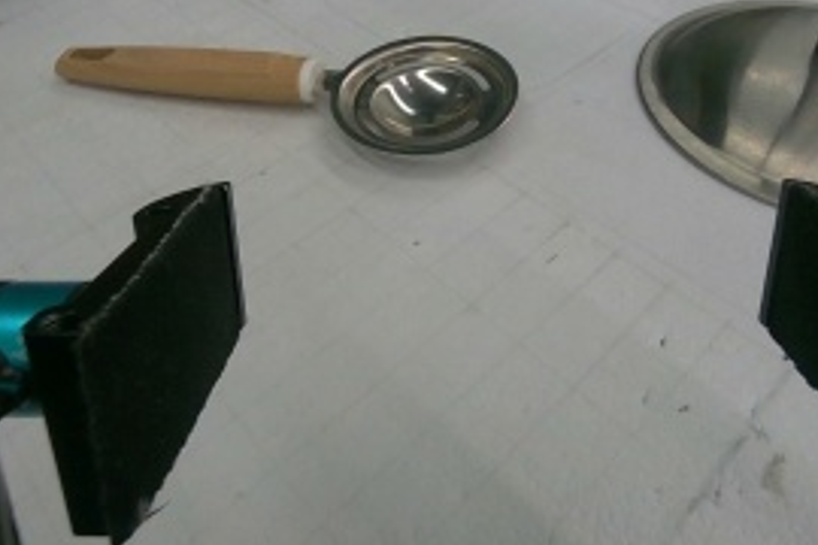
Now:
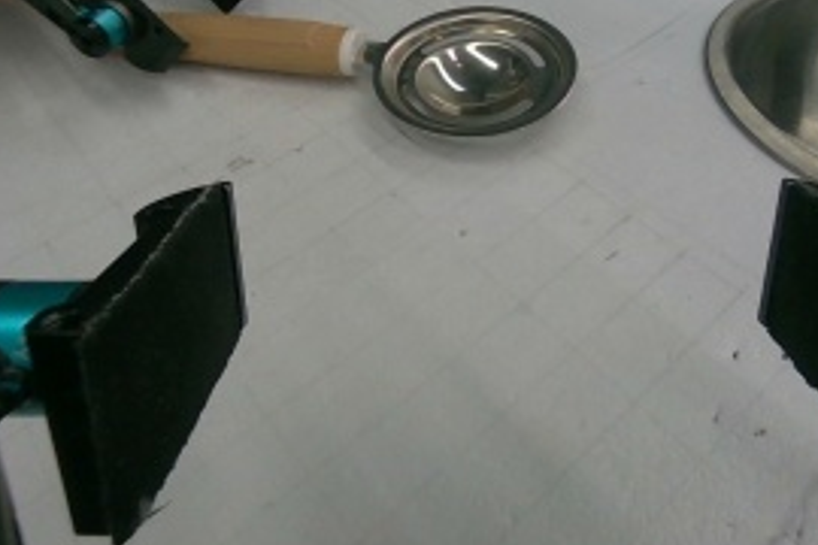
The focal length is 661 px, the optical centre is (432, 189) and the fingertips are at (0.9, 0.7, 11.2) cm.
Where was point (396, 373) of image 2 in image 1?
[356, 371]
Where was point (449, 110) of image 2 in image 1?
[402, 131]
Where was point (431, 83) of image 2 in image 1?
[385, 107]
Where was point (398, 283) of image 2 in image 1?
[356, 290]
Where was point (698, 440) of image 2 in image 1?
[629, 418]
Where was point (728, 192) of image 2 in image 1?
[657, 198]
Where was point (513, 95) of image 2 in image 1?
[460, 116]
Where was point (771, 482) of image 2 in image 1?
[692, 451]
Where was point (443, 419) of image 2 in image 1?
[400, 410]
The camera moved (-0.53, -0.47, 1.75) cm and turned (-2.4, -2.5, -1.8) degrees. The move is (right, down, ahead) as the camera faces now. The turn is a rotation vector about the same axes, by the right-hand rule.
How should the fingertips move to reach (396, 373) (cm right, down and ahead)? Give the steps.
In image 1: (356, 371)
Lens distortion: small
Without the rotation = (356, 371) rotated by (2.4, 2.5, 1.8) degrees = (381, 339)
Parallax in y = 339 - 373 = -34 px
Pixels from centre = 339 - 189 = 150 px
Depth = (focal length * move down - pixels from centre * move ahead) / parallax = (661 * (-0.47) - 150 * 1.75) / (-34) = (-310.67 - 262.5) / (-34) = -573.17 / (-34) = 16.9 cm
Right of the camera = (x - centre x) * depth / focal length = (396 - 432) * 16.9 / 661 = -0.9 cm
Down from the camera = (y - centre y) * depth / focal length = (373 - 189) * 16.9 / 661 = 4.7 cm
From the fingertips = (right, down, depth) - fingertips = (-0.9, 4.7, 16.9) - (0.9, 0.7, 11.2) = (-1.8, 4.0, 5.7) cm
If I closed now, would that point be between the fingertips? no
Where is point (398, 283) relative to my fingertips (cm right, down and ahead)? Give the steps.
In image 1: (356, 290)
Lens distortion: small
Without the rotation = (356, 290) rotated by (2.4, 2.5, 1.8) degrees = (383, 260)
Parallax in y = 260 - 283 = -23 px
Pixels from centre = 260 - 189 = 71 px
Depth = (focal length * move down - pixels from centre * move ahead) / parallax = (661 * (-0.47) - 71 * 1.75) / (-23) = (-310.67 - 124.25) / (-23) = -434.92 / (-23) = 18.9 cm
Right of the camera = (x - centre x) * depth / focal length = (398 - 432) * 18.9 / 661 = -1.0 cm
Down from the camera = (y - centre y) * depth / focal length = (283 - 189) * 18.9 / 661 = 2.7 cm
From the fingertips = (right, down, depth) - fingertips = (-1.0, 2.7, 18.9) - (0.9, 0.7, 11.2) = (-1.9, 2.0, 7.7) cm
If I closed now, would that point be between the fingertips? no
